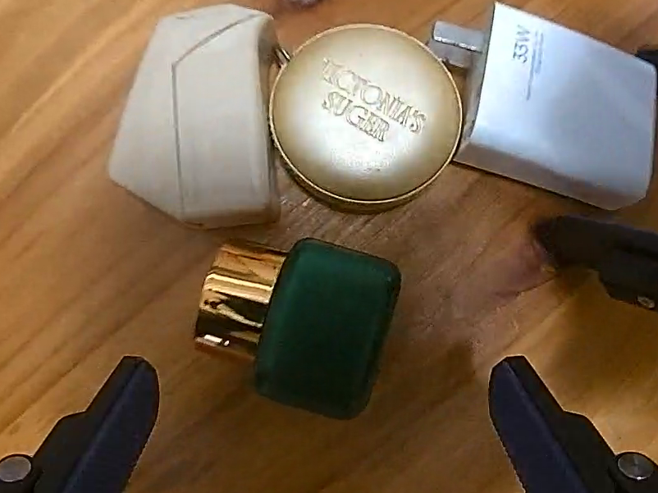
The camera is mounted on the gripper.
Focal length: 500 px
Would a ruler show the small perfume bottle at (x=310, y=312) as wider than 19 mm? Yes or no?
yes
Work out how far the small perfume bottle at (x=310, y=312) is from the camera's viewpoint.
about 105 mm
